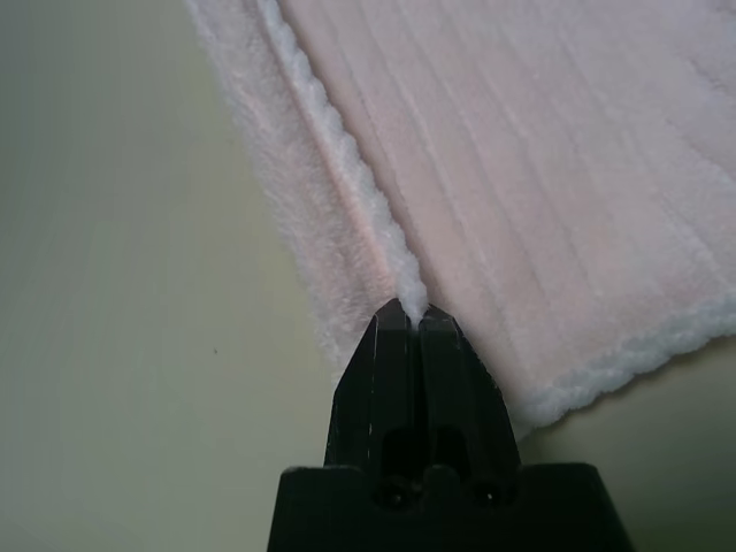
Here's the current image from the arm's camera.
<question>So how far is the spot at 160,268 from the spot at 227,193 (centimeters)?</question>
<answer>3.6</answer>
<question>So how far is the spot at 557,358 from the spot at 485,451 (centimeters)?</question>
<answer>5.4</answer>
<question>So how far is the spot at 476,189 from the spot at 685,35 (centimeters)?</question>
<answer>8.1</answer>
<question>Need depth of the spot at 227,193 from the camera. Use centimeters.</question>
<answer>16.4</answer>
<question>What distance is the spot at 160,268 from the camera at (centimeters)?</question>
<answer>16.3</answer>
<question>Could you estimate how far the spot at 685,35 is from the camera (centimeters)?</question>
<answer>13.8</answer>
